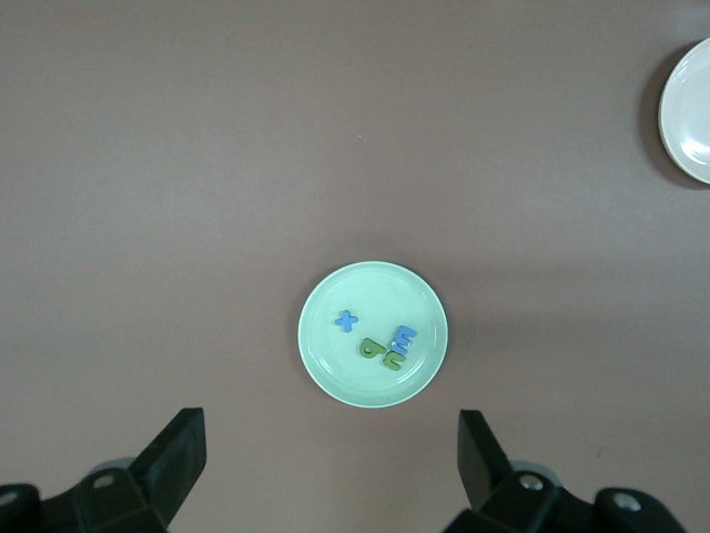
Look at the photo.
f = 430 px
Q1. Which way must you shift to be aligned with the pale mint-green round plate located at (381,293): left or right? Tell me briefly.
A1. Easy: right.

Q2. How far does the hand have to reach forward to get level with the pale mint-green round plate? Tell me briefly.
A2. Still 42.7 cm.

